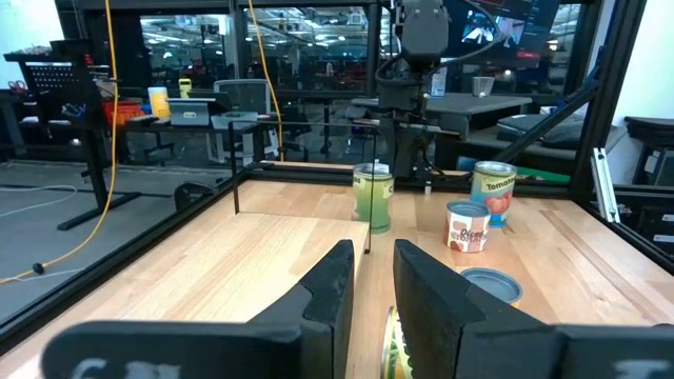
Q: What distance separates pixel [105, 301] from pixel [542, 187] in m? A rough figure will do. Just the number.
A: 0.79
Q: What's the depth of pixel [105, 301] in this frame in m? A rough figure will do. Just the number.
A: 0.37
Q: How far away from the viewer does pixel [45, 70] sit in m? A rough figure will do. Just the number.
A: 1.88
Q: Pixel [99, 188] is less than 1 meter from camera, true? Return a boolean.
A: false
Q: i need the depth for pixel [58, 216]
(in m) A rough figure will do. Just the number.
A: 2.62
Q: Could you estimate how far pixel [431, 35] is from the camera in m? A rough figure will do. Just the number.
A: 0.44
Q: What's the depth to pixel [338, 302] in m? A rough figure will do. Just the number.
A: 0.07
